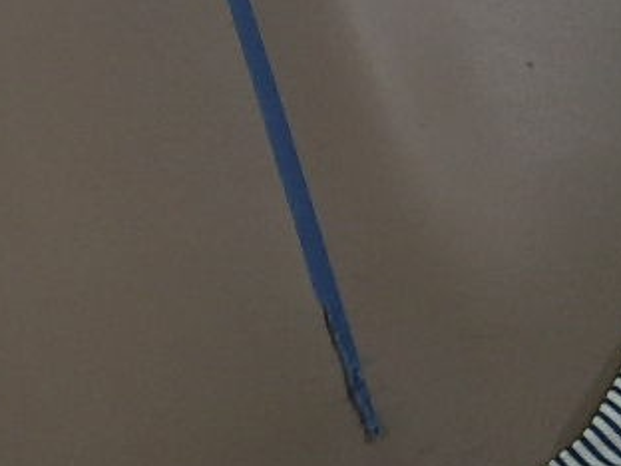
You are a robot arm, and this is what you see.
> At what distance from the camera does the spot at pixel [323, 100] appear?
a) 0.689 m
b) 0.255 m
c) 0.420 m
c
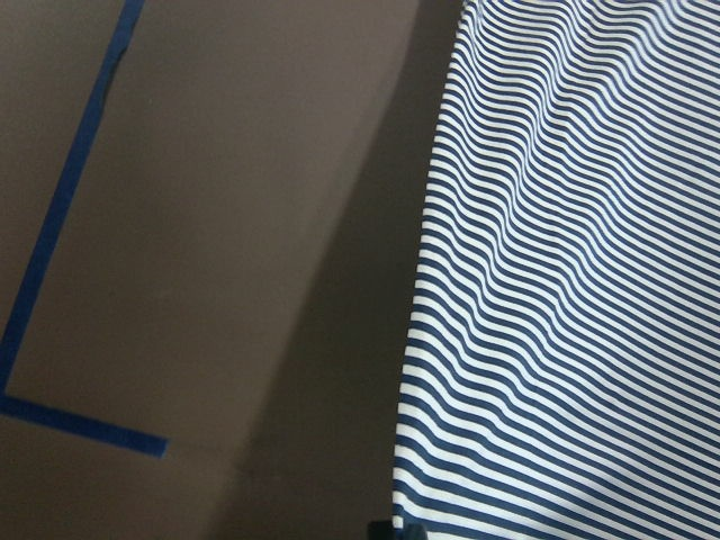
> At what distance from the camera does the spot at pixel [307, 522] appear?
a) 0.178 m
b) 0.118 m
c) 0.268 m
c
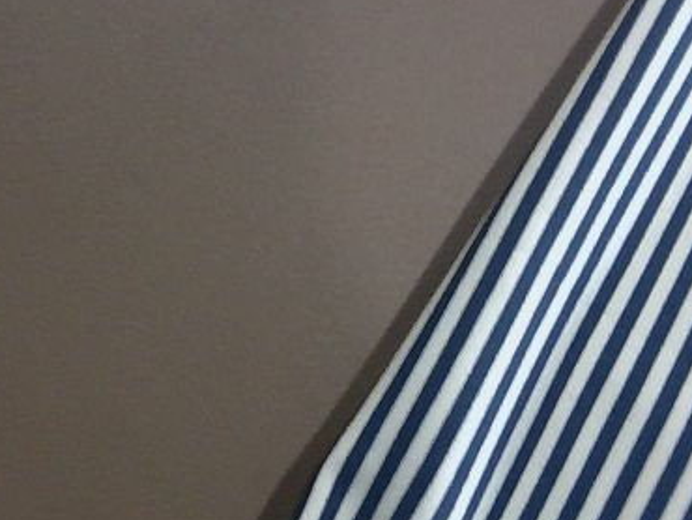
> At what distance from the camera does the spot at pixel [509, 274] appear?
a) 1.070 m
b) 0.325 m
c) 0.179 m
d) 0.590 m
c
